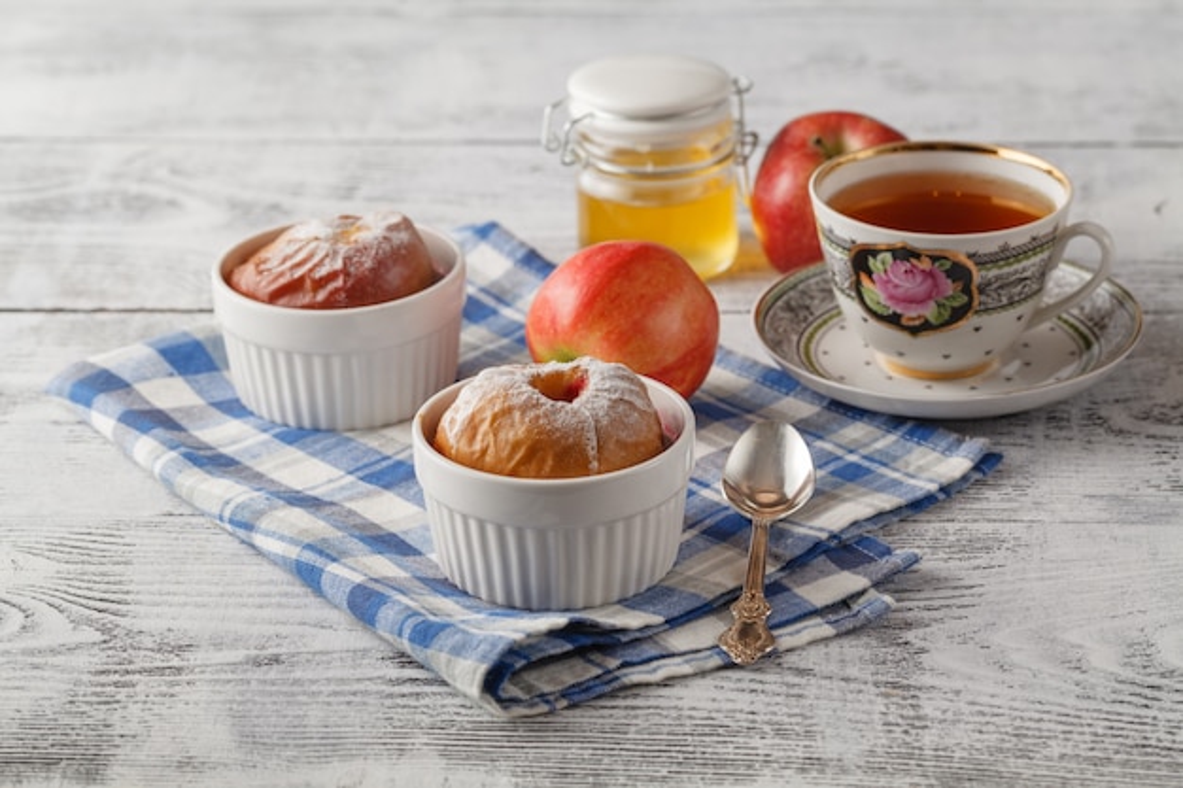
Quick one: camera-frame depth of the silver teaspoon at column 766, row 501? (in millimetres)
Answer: 804 mm
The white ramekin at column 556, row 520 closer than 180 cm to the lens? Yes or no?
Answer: yes
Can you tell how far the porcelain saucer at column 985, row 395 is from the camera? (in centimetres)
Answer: 86.4 cm
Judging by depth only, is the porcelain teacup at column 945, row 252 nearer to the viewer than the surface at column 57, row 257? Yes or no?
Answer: yes
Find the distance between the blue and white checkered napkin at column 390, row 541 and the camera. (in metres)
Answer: 0.810 m
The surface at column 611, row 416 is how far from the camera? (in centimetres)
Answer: 76.7 cm
